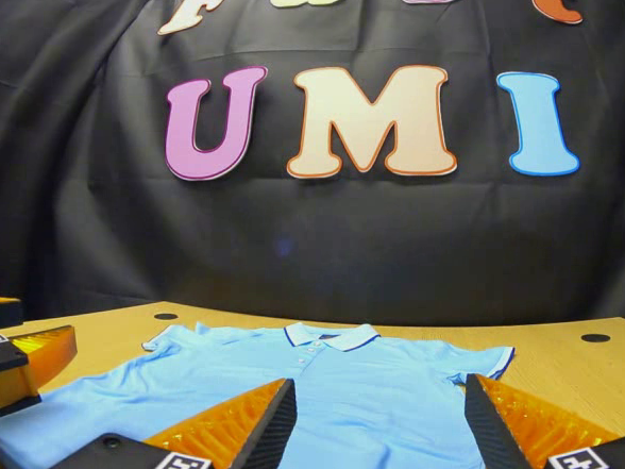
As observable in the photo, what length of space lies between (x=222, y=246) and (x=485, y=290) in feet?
1.89

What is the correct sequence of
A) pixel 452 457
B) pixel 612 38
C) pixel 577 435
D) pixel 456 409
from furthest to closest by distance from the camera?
1. pixel 612 38
2. pixel 456 409
3. pixel 452 457
4. pixel 577 435

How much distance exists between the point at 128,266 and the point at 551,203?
1.03m

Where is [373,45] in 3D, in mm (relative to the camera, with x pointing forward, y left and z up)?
(693, -121, 516)

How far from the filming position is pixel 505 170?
2.001 feet

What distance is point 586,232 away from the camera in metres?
0.55

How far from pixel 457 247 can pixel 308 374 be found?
0.42m

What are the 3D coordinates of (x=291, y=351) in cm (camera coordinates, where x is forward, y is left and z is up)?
(47.9, 3.7, -19.5)

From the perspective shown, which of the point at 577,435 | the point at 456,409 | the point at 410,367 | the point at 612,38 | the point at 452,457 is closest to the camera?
the point at 577,435

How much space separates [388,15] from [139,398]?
98.7 centimetres

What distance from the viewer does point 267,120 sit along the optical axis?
2.377 ft

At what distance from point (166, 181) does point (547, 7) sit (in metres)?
1.15

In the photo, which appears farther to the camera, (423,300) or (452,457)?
(423,300)

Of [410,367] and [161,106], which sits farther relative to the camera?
[161,106]

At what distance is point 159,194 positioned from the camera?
78.2cm

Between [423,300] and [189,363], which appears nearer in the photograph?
[189,363]

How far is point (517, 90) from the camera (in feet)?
1.98

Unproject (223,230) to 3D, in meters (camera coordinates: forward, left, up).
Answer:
(0.745, 0.200, 0.010)

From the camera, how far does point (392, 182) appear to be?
0.67 metres

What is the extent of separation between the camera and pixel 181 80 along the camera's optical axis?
0.78 meters

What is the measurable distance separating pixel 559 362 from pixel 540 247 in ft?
1.04

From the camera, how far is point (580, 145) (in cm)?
55.6

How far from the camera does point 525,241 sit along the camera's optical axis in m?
0.60
